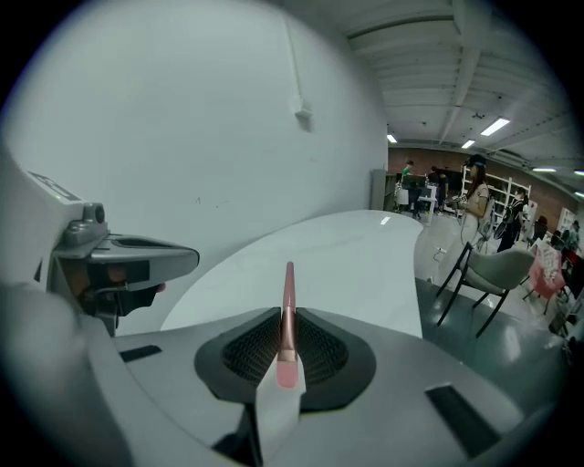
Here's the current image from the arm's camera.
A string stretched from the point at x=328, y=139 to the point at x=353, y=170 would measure forty centimetres.
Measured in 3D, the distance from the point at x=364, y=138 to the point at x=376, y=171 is thirty-seven centimetres.
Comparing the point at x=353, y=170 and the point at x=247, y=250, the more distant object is the point at x=353, y=170.
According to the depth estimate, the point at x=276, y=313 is ten centimetres from the camera.
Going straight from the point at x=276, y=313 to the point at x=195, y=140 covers fifty-two centimetres.
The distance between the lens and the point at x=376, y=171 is one hundred twenty centimetres.
